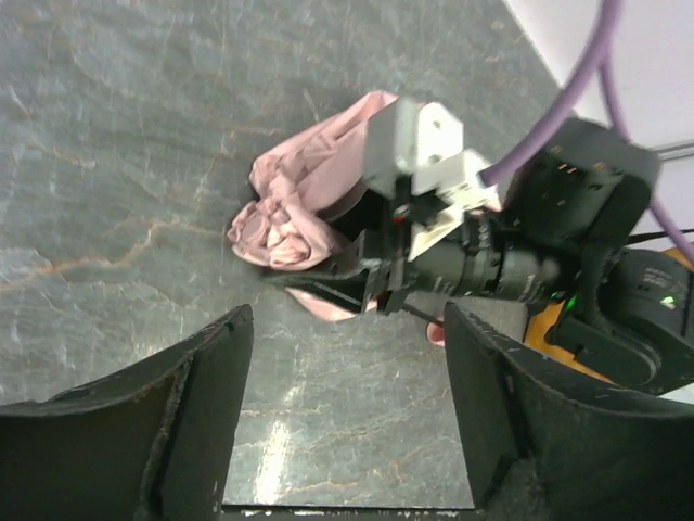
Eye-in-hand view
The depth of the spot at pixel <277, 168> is 12.7in.
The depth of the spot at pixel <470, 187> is 6.7in.
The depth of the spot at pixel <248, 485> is 12.4in.
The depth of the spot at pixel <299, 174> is 13.0in.
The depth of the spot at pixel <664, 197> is 34.5in.
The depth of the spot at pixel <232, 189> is 12.6in.
